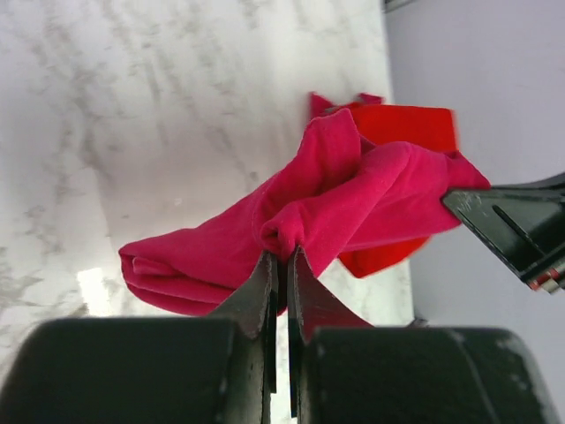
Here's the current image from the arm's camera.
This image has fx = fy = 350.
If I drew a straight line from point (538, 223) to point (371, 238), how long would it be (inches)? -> ~5.2 inches
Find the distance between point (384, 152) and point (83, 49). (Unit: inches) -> Straight line: 10.6 inches.
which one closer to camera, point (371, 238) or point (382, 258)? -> Point (371, 238) is nearer.
